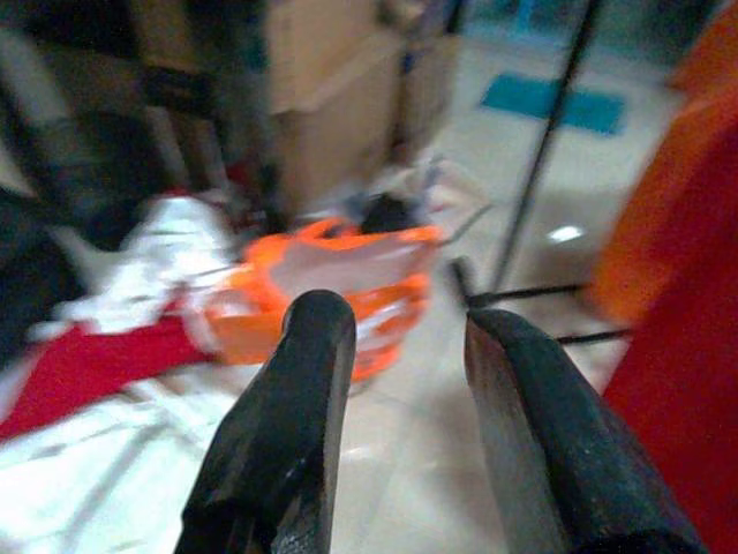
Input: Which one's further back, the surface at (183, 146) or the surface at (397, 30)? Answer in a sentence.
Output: The surface at (397, 30) sits farther back.
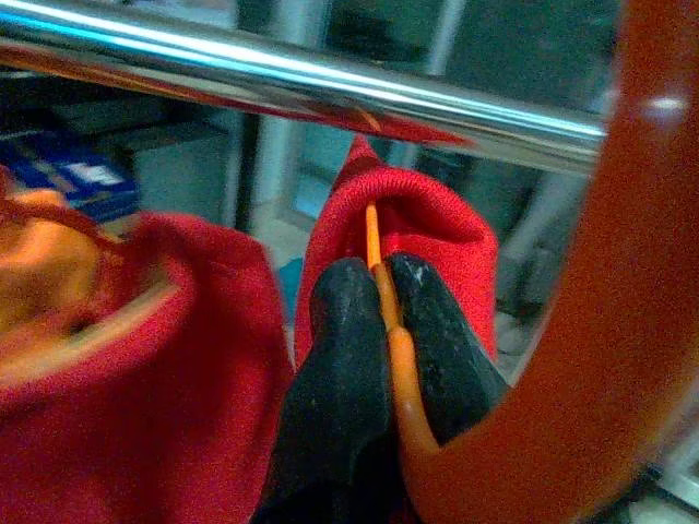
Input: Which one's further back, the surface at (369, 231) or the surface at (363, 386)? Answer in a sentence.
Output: The surface at (369, 231) sits farther back.
